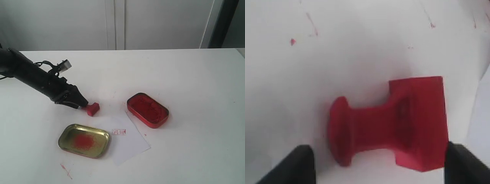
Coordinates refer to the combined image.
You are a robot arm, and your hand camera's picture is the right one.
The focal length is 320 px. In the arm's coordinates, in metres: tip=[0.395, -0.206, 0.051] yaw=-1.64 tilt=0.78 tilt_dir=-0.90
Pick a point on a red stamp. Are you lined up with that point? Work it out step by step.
Red stamp: pixel (392, 126)
Spot straight below the gripper: (341, 160)
Gap right in the image ≈ 0.025 m
Gap up in the image ≈ 0.016 m
Image right, in the arm's axes = (cos(yaw), sin(yaw)) = (cos(-1.64), sin(-1.64)) = (-0.069, -0.998)
Image up, in the arm's axes = (-sin(yaw), cos(yaw)) = (0.998, -0.069)
Move = gap right × image right + gap up × image up = 0.025 × (-0.069, -0.998) + 0.016 × (0.998, -0.069) = (0.014, -0.026) m
Goal = tip + move = (0.395, -0.206) + (0.014, -0.026) = (0.409, -0.232) m
Length of the move = √(0.014² + (-0.026)²) = 0.030 m
Lined up (within 0.02 m)? 0.030 ≥ 0.02, so no
